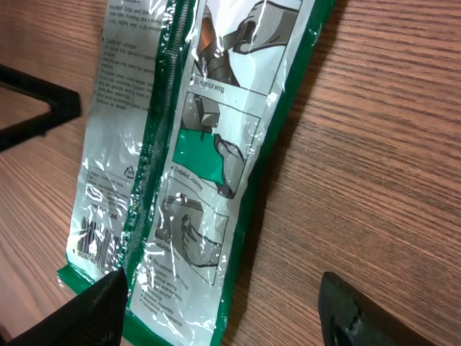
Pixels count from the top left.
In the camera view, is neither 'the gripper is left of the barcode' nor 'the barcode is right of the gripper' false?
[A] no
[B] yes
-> [A] no
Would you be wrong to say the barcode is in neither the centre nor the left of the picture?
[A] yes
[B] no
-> [A] yes
